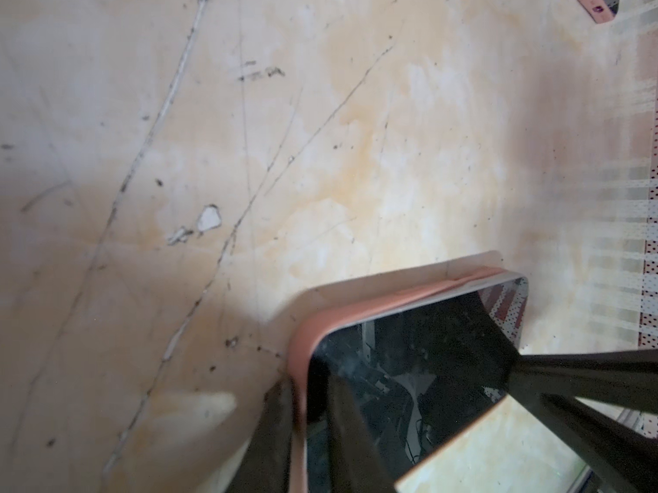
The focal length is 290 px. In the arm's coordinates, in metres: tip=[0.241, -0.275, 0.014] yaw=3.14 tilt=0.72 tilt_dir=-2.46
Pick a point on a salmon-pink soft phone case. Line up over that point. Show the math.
Salmon-pink soft phone case: at (336, 318)
Going straight down, the gripper lands at: (306, 399)
Gap right in the image ≈ 0.012 m
Gap up in the image ≈ 0.023 m
Image right, in the arm's axes = (cos(yaw), sin(yaw)) = (cos(3.14), sin(3.14)) = (-1.000, 0.002)
Image up, in the arm's axes = (-sin(yaw), cos(yaw)) = (-0.002, -1.000)
Move = gap right × image right + gap up × image up = 0.012 × (-1.000, 0.002) + 0.023 × (-0.002, -1.000) = (-0.012, -0.023) m
New position = tip + move = (0.241, -0.275) + (-0.012, -0.023) = (0.229, -0.298) m
Length of the move = √((-0.012)² + (-0.023)²) = 0.026 m
Lined up before the move (within 0.02 m)? 0.026 ≥ 0.02, so no
